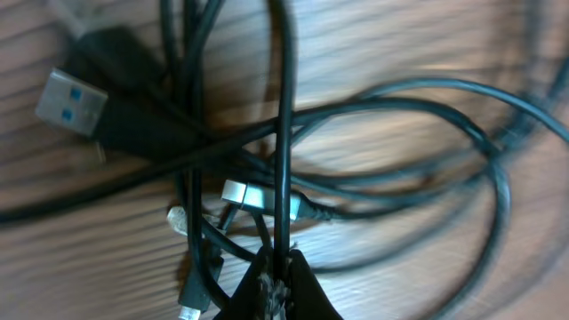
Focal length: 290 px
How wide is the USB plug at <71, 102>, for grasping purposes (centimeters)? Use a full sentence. Edge to edge, the USB plug at <71, 102> spans 1.8cm.
